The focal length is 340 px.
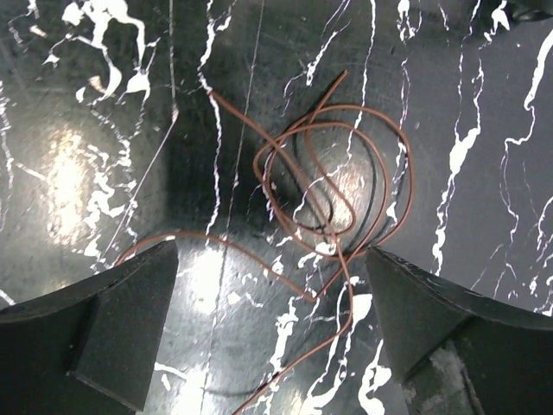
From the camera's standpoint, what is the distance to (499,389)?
66 mm

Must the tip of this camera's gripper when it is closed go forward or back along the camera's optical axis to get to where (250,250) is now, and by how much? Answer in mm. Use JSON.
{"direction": "forward", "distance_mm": 33}

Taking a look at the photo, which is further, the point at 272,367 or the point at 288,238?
the point at 272,367

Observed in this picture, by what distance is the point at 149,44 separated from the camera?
144mm

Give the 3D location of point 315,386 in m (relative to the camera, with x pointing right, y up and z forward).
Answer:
(0.025, -0.116, 0.220)

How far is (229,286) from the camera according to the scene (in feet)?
0.61

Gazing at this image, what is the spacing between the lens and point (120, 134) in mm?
151

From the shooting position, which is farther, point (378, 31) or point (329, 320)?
point (329, 320)

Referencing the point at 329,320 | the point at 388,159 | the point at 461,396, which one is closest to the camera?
the point at 461,396

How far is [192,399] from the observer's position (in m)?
0.20

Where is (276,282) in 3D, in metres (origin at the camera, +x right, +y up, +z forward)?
(0.000, -0.041, 0.191)

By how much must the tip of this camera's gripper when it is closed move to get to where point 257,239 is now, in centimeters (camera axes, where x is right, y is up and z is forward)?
(-0.9, 0.4, 3.2)

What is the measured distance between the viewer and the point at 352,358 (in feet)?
0.72

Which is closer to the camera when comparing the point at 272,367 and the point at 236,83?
the point at 236,83

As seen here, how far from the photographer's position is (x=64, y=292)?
0.285 ft

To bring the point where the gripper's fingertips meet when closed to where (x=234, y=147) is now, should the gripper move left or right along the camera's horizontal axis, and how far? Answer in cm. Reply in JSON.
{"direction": "left", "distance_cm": 1.9}

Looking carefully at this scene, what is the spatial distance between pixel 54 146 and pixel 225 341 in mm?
133

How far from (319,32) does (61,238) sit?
15.6cm

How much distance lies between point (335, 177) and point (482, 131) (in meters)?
0.09

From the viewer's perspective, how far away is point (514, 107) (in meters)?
0.19

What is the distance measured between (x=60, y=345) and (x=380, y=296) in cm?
10.8

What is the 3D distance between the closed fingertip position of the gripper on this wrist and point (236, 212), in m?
0.04

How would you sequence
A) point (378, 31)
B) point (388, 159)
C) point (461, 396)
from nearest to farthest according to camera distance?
point (461, 396) < point (378, 31) < point (388, 159)

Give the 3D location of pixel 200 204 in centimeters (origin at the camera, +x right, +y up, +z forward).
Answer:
(-3.9, 0.3, 16.9)

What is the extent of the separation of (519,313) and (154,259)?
10.9cm

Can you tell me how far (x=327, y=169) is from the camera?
0.586 feet

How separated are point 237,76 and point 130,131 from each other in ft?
0.18
